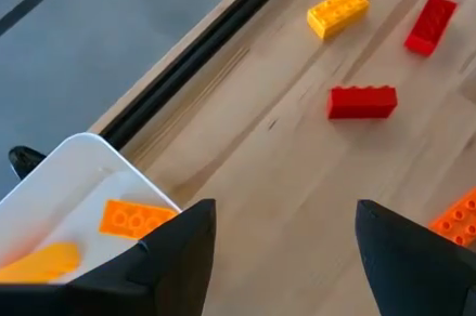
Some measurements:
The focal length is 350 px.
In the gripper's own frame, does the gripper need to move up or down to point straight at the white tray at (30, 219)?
Down.
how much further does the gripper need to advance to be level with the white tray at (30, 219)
17.7 cm.
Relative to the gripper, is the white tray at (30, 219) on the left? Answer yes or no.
Yes.
